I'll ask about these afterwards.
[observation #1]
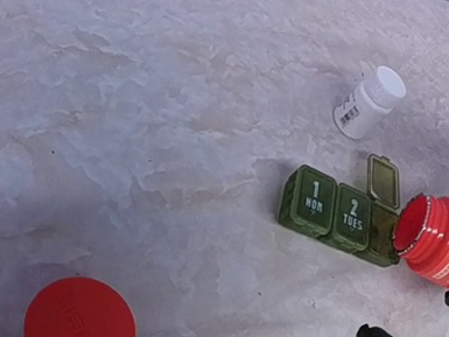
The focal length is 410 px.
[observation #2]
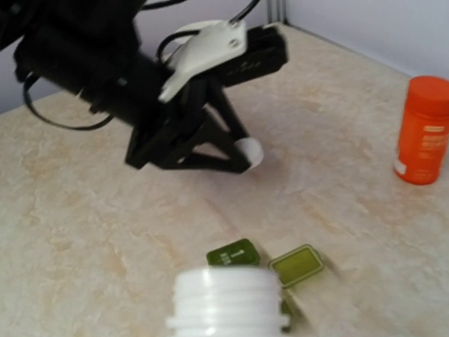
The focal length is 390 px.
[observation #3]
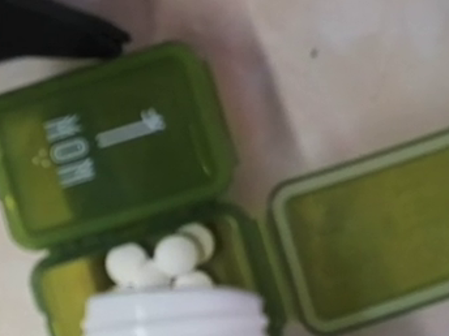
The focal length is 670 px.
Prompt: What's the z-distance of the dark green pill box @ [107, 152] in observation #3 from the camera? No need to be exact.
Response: Depth: 11 centimeters.

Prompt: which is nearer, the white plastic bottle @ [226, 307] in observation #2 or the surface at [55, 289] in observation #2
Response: The closer one is the white plastic bottle @ [226, 307] in observation #2.

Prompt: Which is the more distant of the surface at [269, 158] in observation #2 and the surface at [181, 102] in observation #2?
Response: The surface at [269, 158] in observation #2 sits farther back.

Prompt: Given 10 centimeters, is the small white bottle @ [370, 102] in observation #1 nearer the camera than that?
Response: no

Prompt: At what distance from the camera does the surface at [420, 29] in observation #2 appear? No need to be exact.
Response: The camera is 57 centimeters from the surface at [420, 29] in observation #2.

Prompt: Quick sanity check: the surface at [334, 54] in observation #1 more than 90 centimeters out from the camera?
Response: no

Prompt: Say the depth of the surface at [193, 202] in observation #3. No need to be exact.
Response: Somewhere near 11 centimeters.

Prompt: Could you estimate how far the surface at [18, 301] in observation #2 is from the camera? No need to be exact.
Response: Depth: 33 centimeters.

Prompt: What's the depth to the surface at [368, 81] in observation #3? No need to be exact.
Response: 14 centimeters or so.

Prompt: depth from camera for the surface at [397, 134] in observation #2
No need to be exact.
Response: Its depth is about 47 centimeters.

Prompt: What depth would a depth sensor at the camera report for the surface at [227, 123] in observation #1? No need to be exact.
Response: It's roughly 28 centimeters from the lens.

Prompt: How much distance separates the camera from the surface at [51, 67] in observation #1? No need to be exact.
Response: The camera is 25 centimeters from the surface at [51, 67] in observation #1.

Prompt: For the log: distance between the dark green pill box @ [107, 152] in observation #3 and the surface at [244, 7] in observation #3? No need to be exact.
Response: Looks like 5 centimeters.

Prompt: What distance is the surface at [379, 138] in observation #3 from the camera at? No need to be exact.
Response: 14 centimeters, roughly.

